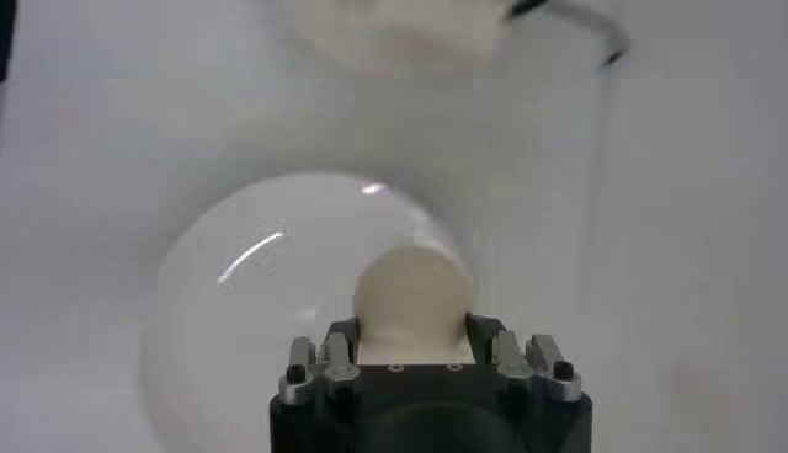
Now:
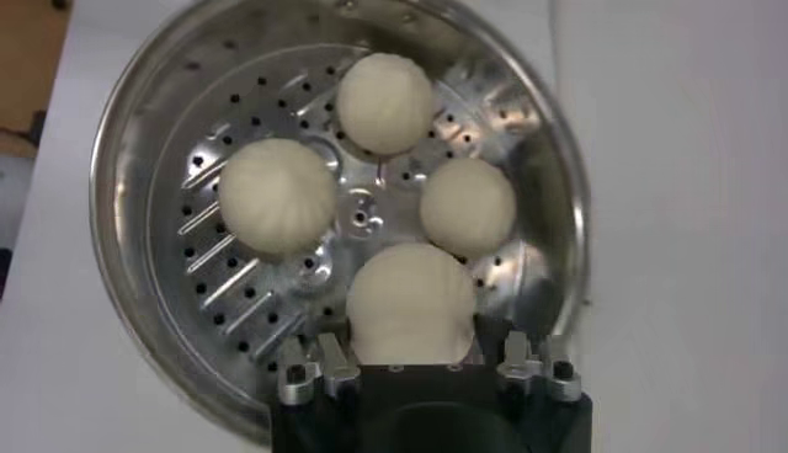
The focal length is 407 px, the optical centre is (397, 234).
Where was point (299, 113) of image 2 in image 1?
out of view
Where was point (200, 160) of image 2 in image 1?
out of view
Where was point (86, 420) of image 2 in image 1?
[141, 40]
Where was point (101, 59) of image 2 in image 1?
out of view
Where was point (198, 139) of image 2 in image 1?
out of view
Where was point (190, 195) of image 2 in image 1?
out of view
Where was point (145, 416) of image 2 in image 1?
[200, 52]
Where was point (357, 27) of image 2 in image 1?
out of view
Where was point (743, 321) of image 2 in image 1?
out of view
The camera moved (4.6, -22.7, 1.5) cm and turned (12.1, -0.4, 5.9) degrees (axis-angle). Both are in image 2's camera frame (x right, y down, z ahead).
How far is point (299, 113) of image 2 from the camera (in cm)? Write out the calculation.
Same point in image 1: out of view, so can't triangulate
Estimated depth ≈ 30.8 cm
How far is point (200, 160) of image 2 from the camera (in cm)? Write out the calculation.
Same point in image 1: out of view, so can't triangulate
Estimated depth ≈ 28.3 cm
